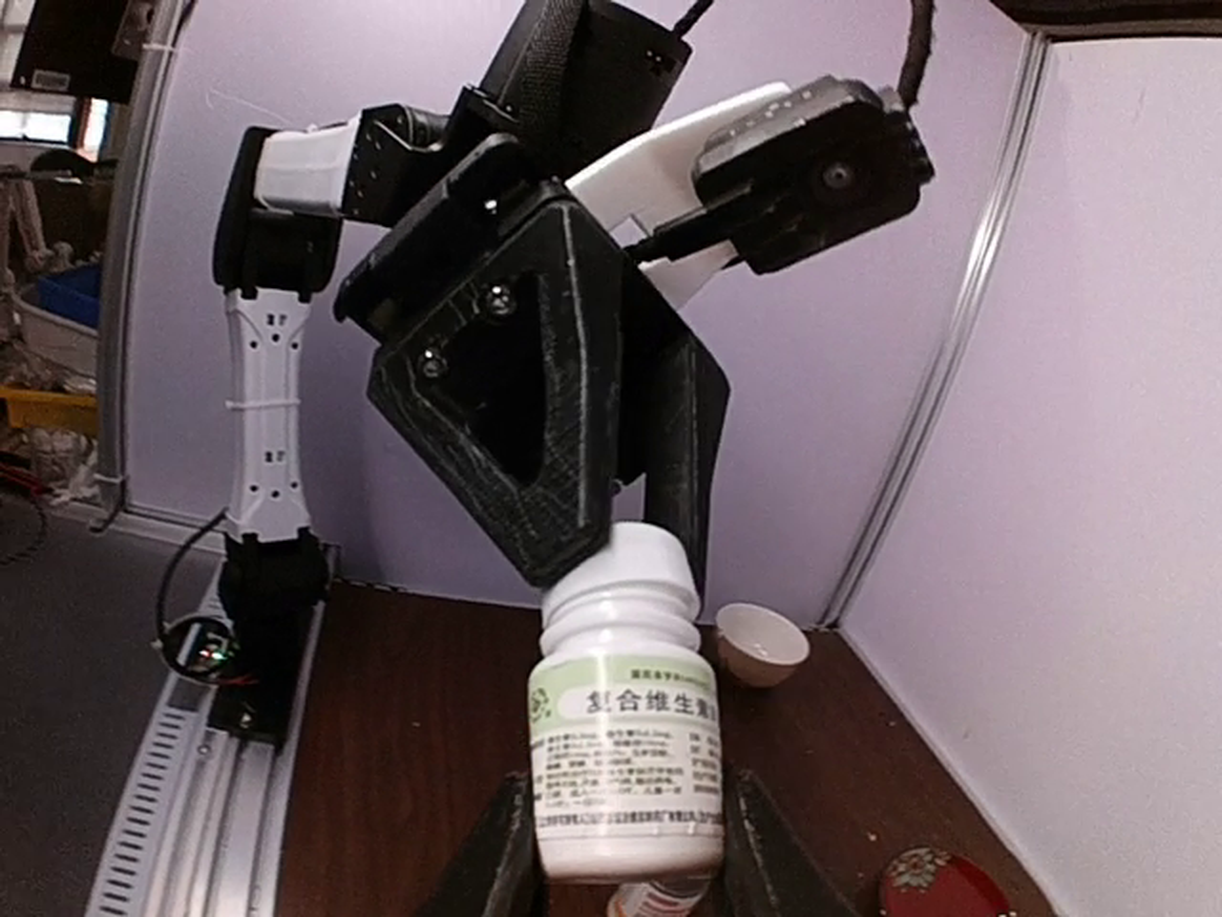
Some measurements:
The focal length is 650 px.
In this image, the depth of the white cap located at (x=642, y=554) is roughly 3.7in.
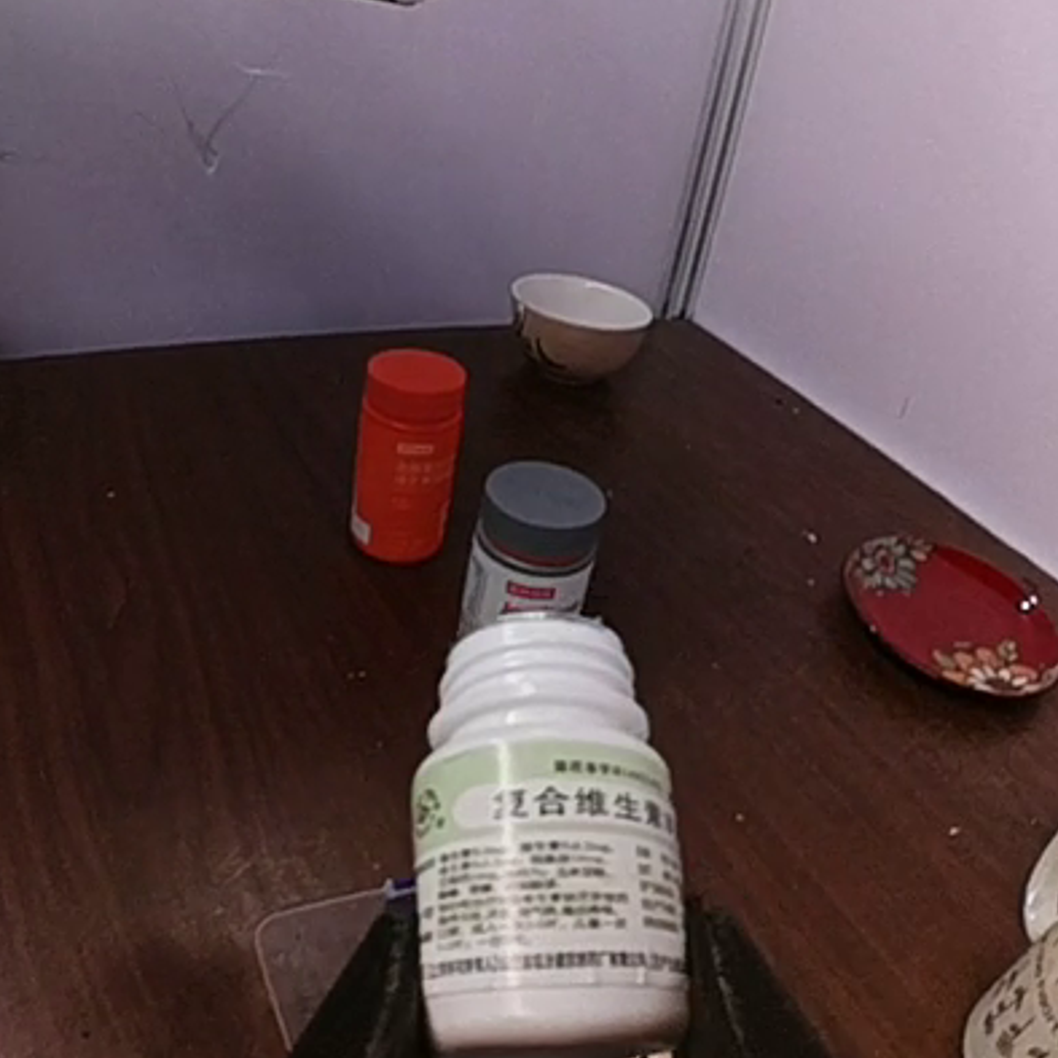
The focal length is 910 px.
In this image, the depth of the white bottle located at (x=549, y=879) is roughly 3.1in.
